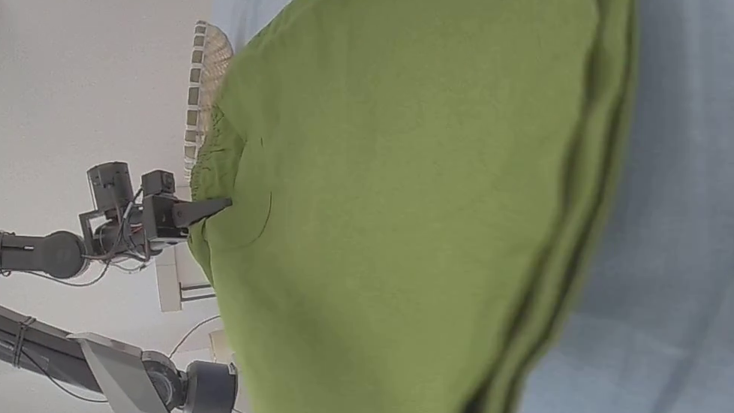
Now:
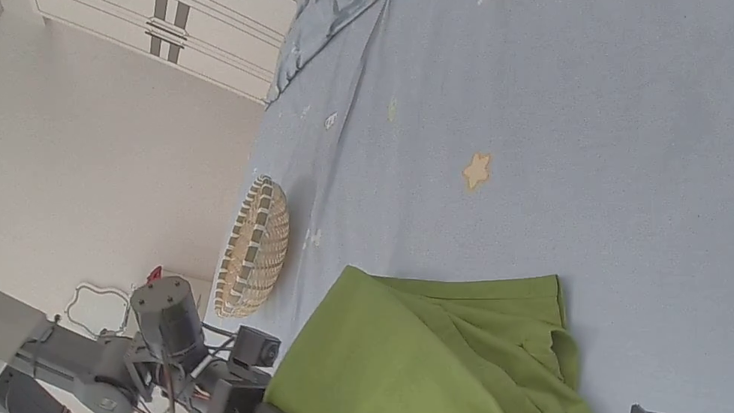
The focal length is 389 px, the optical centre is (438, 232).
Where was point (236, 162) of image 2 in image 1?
hidden
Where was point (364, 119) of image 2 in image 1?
out of view
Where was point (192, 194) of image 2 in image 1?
[179, 104]
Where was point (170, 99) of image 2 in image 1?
[129, 16]
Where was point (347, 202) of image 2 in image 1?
[271, 3]
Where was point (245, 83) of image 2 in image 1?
out of view
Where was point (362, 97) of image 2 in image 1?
out of view
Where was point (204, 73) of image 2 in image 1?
out of view
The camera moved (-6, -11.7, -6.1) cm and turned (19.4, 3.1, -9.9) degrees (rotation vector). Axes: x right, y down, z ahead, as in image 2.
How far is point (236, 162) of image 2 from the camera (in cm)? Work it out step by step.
Same point in image 1: hidden, so can't triangulate
Estimated depth ≈ 273.0 cm
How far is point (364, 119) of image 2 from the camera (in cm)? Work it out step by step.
Same point in image 1: out of view, so can't triangulate
Estimated depth ≈ 57.5 cm
